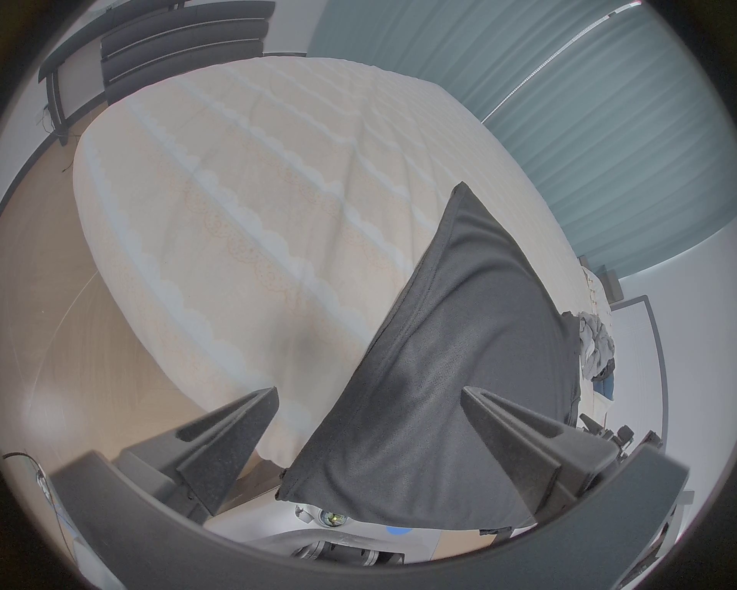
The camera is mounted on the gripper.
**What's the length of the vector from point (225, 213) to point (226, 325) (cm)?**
8.5 centimeters

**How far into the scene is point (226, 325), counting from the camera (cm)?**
11.1 centimeters

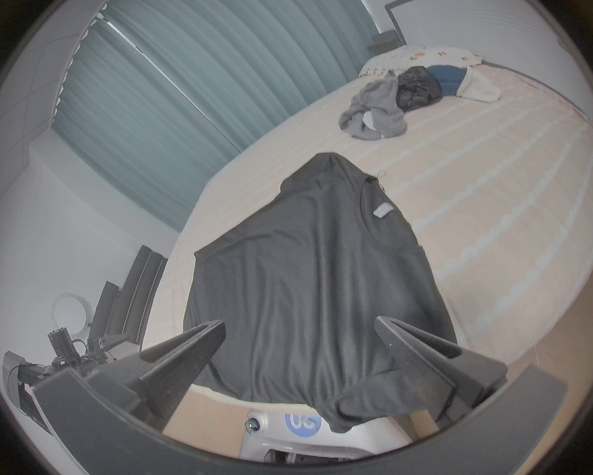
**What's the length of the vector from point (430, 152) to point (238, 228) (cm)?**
51.6 centimeters

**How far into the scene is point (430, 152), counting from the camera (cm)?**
25.4 centimeters

